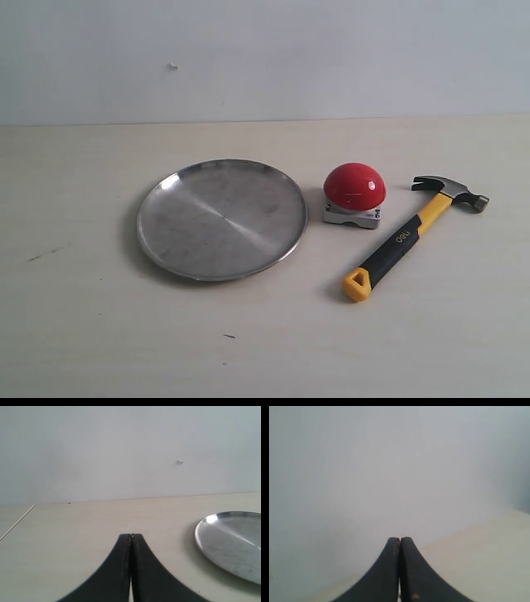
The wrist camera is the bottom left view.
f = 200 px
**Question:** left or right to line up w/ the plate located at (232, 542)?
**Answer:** right

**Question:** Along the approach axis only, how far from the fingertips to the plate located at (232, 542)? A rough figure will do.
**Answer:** ~28 centimeters

